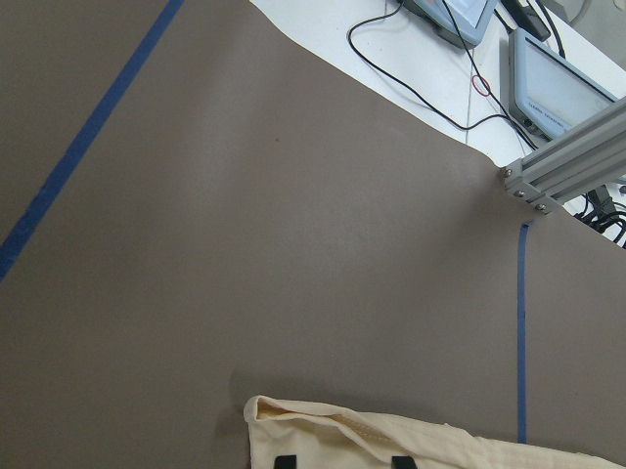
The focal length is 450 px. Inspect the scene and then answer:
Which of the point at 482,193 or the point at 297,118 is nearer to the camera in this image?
the point at 297,118

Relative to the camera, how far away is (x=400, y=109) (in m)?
0.462

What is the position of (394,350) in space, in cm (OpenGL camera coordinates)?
(6.2, -8.7, -35.0)

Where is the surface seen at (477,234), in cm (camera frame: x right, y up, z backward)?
(16.1, 0.3, -44.6)

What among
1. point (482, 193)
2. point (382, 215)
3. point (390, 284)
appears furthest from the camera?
point (482, 193)

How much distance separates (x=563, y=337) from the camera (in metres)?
0.450

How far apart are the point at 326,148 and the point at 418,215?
0.105m

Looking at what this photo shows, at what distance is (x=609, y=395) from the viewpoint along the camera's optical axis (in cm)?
44.9

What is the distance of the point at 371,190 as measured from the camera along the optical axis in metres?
0.402

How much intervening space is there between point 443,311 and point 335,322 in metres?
0.108

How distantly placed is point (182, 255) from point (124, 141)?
0.292 ft

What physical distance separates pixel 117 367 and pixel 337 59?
0.493m

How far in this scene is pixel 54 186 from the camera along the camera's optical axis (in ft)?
0.910

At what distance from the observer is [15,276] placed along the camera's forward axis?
0.821ft

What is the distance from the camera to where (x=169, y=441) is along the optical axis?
255 mm

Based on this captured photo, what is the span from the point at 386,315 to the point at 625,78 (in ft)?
3.558

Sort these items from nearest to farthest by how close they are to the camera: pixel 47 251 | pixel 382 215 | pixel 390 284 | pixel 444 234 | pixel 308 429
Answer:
pixel 47 251
pixel 308 429
pixel 390 284
pixel 382 215
pixel 444 234

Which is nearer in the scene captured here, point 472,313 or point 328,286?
point 328,286

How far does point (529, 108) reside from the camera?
0.742 m

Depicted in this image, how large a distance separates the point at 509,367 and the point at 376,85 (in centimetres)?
40.6

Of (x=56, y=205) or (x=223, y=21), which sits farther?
(x=223, y=21)

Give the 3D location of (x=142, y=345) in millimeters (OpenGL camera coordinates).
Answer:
(-101, -64, -267)

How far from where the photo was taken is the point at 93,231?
0.913 feet
